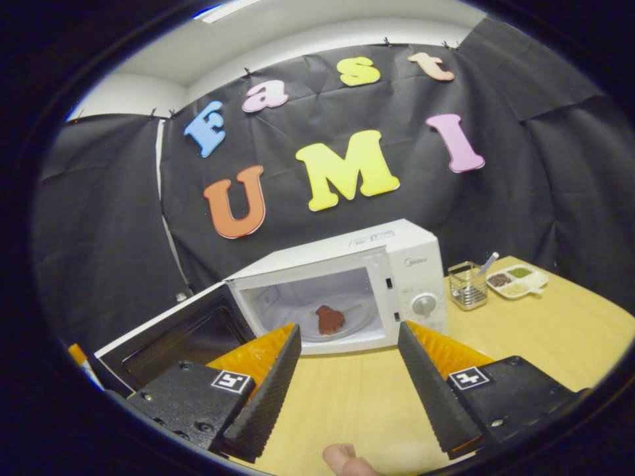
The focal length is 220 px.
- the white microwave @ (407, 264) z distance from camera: 312mm
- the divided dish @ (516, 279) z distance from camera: 395mm
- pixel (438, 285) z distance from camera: 304mm
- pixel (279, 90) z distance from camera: 774mm
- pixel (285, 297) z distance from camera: 642mm
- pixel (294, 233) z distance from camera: 816mm
